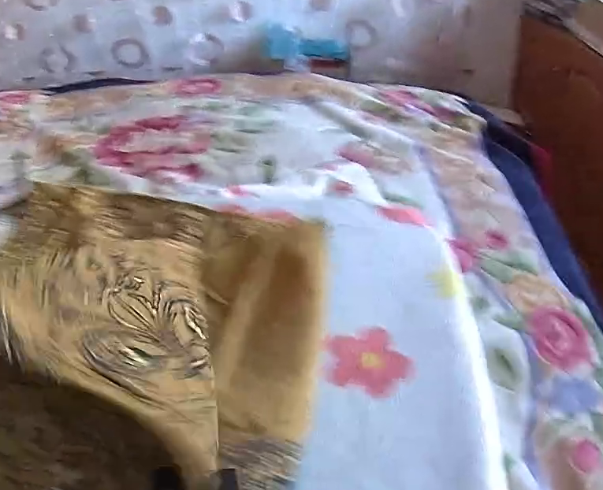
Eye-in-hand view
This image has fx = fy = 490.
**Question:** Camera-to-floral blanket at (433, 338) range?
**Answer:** 7.4 in

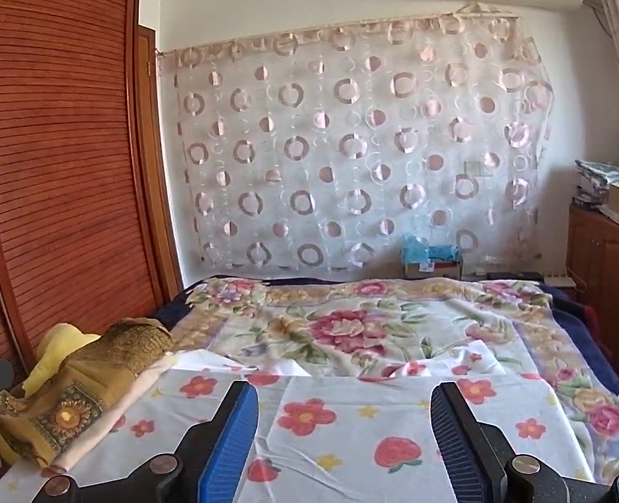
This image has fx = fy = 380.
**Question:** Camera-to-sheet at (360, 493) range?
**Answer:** 11.8 in

